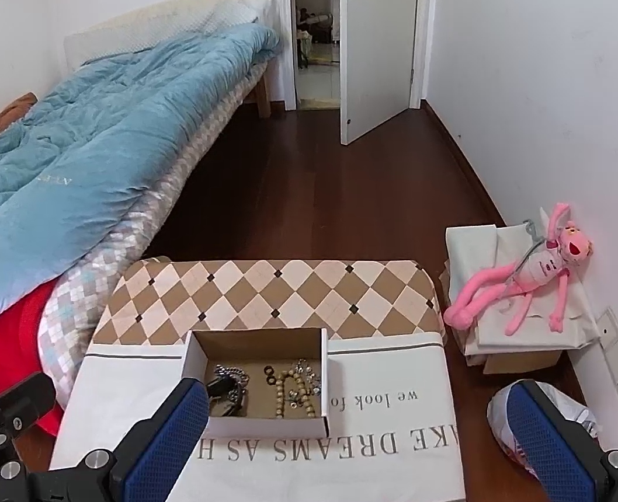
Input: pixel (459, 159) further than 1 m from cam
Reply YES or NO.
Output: YES
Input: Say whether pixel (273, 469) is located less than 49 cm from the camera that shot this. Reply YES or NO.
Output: YES
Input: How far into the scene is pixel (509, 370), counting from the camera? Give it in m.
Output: Its depth is about 0.782 m.
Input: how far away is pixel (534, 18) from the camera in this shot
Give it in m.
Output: It's roughly 0.792 m from the lens.
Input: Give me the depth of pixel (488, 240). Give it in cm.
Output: 95.8 cm.
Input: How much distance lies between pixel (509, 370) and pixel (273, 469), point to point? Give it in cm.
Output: Roughly 69.4 cm in a straight line.
